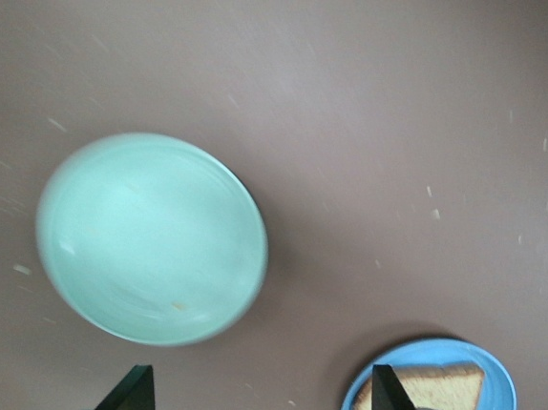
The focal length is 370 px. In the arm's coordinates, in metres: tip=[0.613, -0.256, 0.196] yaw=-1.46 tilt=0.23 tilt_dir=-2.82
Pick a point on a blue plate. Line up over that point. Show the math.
Blue plate: at (499, 366)
Going straight down, the gripper lands at: (265, 236)
Error right in the image ≈ 0.251 m
Error up in the image ≈ -0.160 m
Image right, in the arm's axes = (cos(yaw), sin(yaw)) = (cos(-1.46), sin(-1.46)) = (0.111, -0.994)
Image up, in the arm's axes = (-sin(yaw), cos(yaw)) = (0.994, 0.111)
Move = error right * image right + error up * image up = 0.251 * (0.111, -0.994) + (-0.160) * (0.994, 0.111) = (-0.131, -0.267) m
Target = tip + move = (0.613, -0.256) + (-0.131, -0.267) = (0.482, -0.523) m
Distance to move = sqrt((-0.131)^2 + (-0.267)^2) = 0.297 m
Lined up before moving (within 0.02 m)? 0.297 >= 0.02, so no
